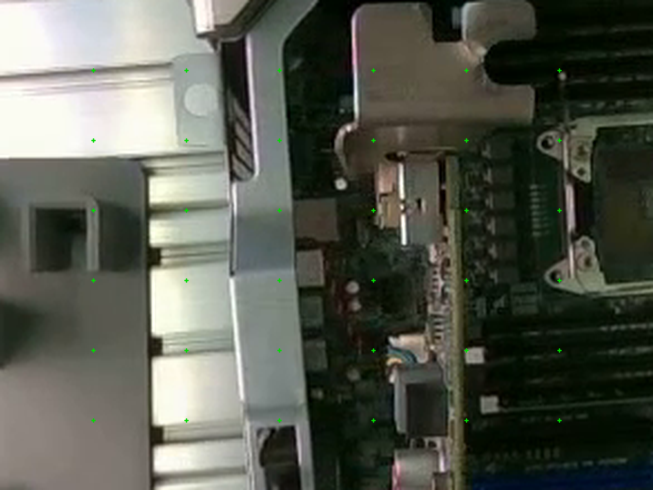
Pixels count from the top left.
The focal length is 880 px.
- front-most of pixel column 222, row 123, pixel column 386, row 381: Pixel column 222, row 123
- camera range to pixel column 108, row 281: 38.8 cm
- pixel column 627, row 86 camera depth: 36.7 cm
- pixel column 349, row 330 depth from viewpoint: 36.4 cm
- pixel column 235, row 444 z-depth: 38.9 cm
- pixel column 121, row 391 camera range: 38.7 cm
